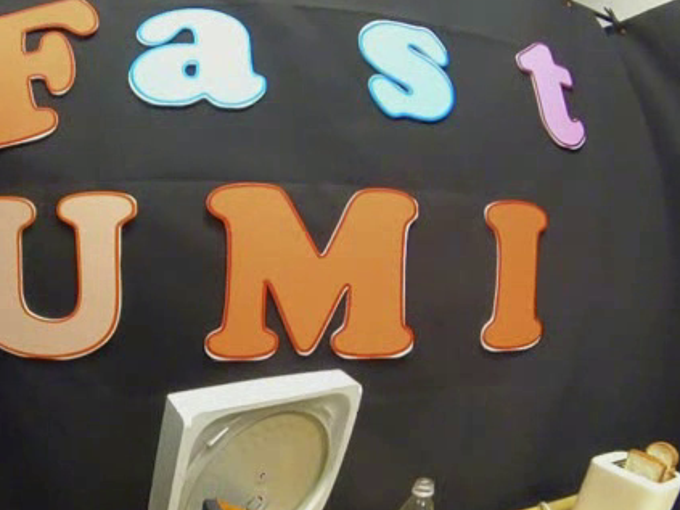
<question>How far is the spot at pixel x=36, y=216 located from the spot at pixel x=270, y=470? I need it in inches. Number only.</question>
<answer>23.7</answer>
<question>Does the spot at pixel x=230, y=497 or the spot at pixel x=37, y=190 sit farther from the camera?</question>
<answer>spot at pixel x=37, y=190</answer>
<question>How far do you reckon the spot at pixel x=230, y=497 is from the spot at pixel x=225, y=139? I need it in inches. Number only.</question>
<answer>24.8</answer>
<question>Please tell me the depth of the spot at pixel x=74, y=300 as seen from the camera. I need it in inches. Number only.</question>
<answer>29.8</answer>
